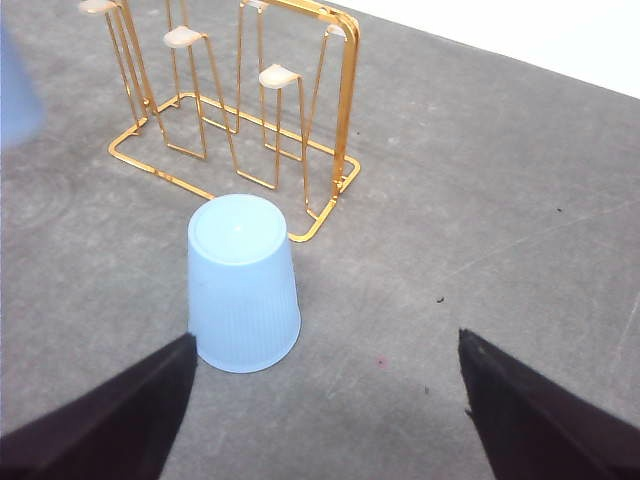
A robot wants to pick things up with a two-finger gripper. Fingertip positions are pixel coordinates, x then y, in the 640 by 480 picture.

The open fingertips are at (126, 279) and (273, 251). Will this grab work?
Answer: No

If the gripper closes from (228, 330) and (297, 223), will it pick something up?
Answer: Yes

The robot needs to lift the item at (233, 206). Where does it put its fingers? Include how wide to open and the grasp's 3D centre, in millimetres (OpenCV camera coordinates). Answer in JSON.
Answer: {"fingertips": [[171, 277], [306, 264]], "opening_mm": 81, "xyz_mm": [-54, 20, 277]}

